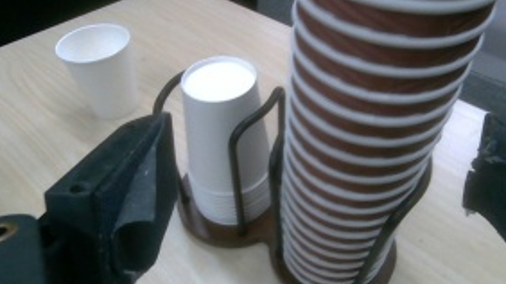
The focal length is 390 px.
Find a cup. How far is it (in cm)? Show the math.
Location: (94, 47)
Edges: (90, 25), (103, 117)
Apparent size = sqrt((103 - 90)**2 + (117 - 25)**2) = 93 px
True size ~ 10.7 cm
Depth = focal length * true size / apparent size = 390 * 10.7 / 93 = 44.9 cm
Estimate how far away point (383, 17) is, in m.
0.142
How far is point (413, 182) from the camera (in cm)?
22.2
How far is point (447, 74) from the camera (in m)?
0.162
